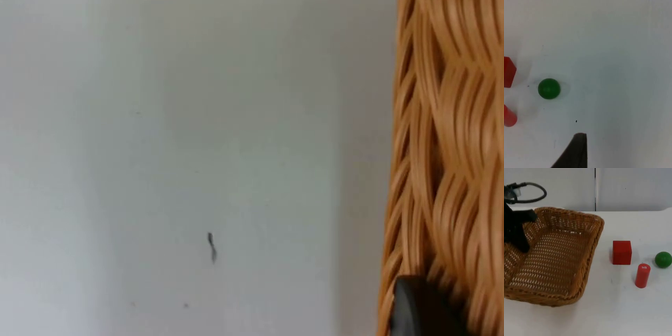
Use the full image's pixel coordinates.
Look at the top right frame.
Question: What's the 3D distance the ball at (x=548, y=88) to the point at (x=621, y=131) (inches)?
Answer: 6.5

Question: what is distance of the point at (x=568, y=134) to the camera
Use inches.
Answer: 16.4

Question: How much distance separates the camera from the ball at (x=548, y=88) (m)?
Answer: 0.419

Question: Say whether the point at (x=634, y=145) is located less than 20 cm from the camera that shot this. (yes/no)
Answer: No.

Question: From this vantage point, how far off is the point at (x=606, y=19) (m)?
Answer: 0.546

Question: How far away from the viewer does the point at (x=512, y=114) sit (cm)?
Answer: 40.3

